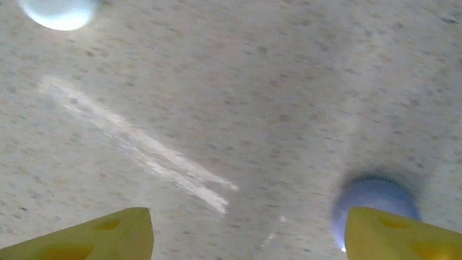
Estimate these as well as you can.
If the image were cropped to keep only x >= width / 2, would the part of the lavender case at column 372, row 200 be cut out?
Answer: No
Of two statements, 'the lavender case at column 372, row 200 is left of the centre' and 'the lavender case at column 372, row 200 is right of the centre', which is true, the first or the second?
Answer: The second
